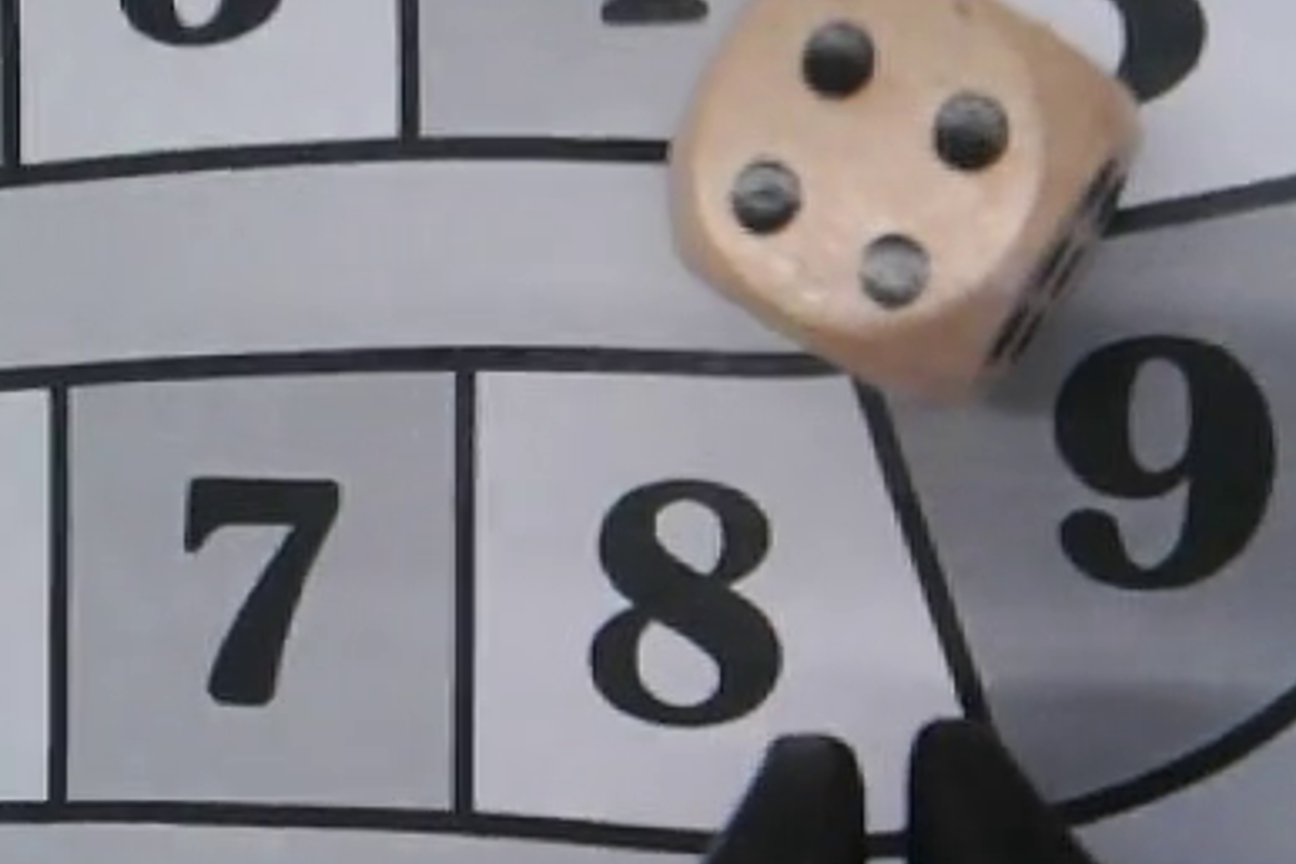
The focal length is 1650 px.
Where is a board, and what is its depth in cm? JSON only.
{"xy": [303, 567], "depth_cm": 16.6}
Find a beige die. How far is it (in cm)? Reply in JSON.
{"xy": [899, 155], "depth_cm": 12.1}
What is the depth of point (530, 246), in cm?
15.9
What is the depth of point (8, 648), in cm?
17.5
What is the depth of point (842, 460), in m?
0.15
